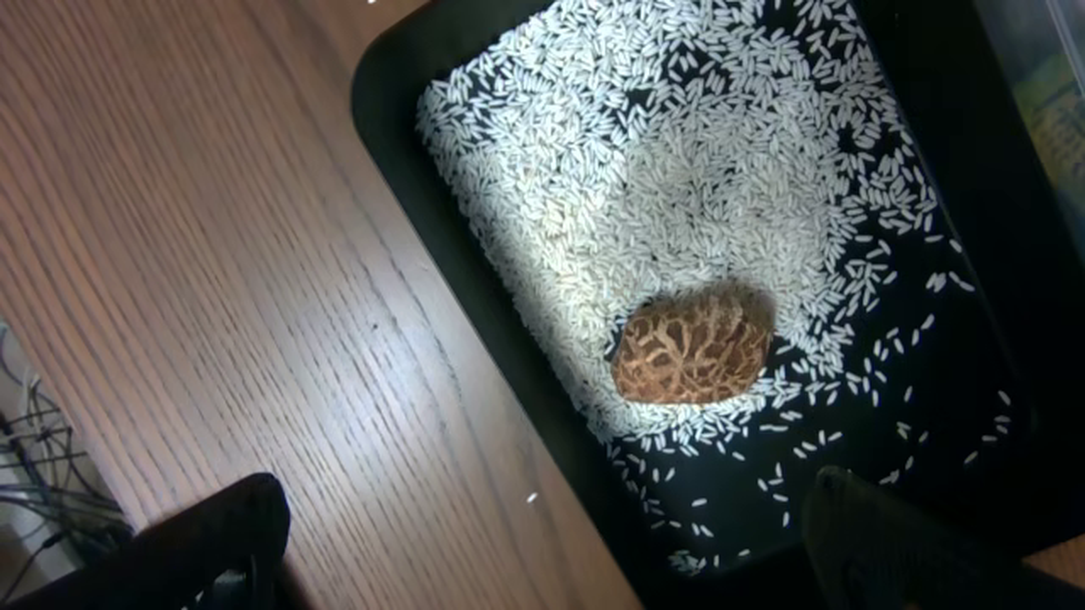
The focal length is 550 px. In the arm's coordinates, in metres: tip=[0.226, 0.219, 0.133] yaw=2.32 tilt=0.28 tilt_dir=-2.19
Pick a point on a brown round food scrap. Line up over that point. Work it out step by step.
Brown round food scrap: pixel (694, 346)
Where the gripper would land: (563, 327)
Error right in the picture: about 0.050 m
Error up in the picture: about -0.001 m
Picture right, in the arm's axes = (cos(yaw), sin(yaw)) = (cos(2.32), sin(2.32)) = (-0.681, 0.732)
Picture up, in the arm's axes = (-sin(yaw), cos(yaw)) = (-0.732, -0.681)
Move = error right * picture right + error up * picture up = 0.050 * (-0.681, 0.732) + (-0.001) * (-0.732, -0.681) = (-0.033, 0.037) m
Target = tip + move = (0.226, 0.219) + (-0.033, 0.037) = (0.193, 0.256) m
Length of the move = sqrt((-0.033)^2 + 0.037^2) = 0.050 m
Lined up already (within 0.02 m)? 0.050 >= 0.02, so no
